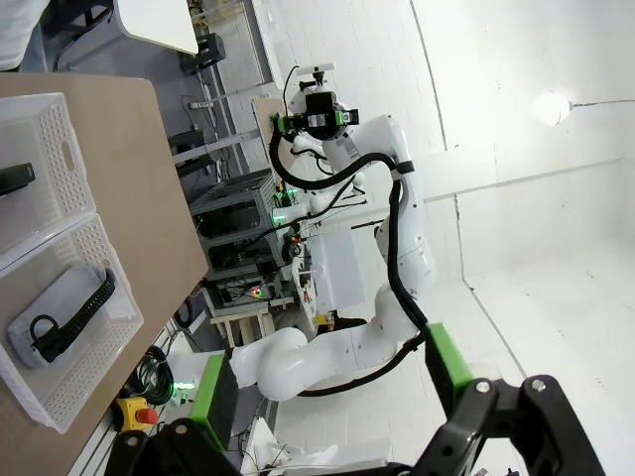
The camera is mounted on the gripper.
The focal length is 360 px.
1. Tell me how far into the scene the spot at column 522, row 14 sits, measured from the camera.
roughly 280.3 centimeters
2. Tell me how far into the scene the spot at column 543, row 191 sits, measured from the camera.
roughly 353.7 centimeters
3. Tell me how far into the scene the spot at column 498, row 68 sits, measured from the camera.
roughly 309.9 centimeters
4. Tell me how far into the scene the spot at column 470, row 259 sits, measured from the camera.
roughly 397.2 centimeters
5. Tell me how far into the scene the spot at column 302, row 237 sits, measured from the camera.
roughly 280.9 centimeters
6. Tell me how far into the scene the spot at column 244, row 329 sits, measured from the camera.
roughly 317.2 centimeters
